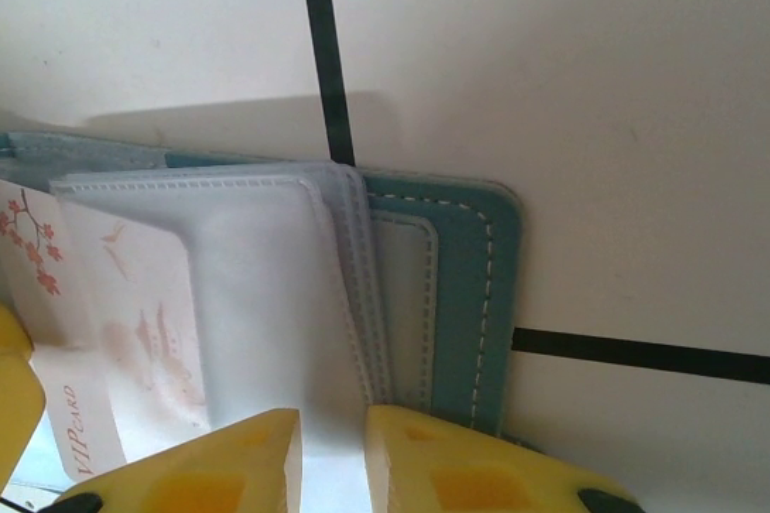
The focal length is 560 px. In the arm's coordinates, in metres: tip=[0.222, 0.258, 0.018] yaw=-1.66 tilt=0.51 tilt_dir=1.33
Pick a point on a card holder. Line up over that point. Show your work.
Card holder: pixel (466, 267)
Spot straight below the gripper: (339, 433)
Gap right in the picture ≈ 0.018 m
Gap up in the picture ≈ 0.033 m
Picture right, in the arm's axes = (cos(yaw), sin(yaw)) = (cos(-1.66), sin(-1.66)) = (-0.089, -0.996)
Picture up, in the arm's axes = (-sin(yaw), cos(yaw)) = (0.996, -0.089)
Move = gap right × picture right + gap up × picture up = 0.018 × (-0.089, -0.996) + 0.033 × (0.996, -0.089) = (0.031, -0.021) m
Goal = tip + move = (0.222, 0.258) + (0.031, -0.021) = (0.253, 0.237) m
Distance to move = √(0.031² + (-0.021)²) = 0.037 m
Lined up before moving (within 0.02 m)? 0.037 ≥ 0.02, so no
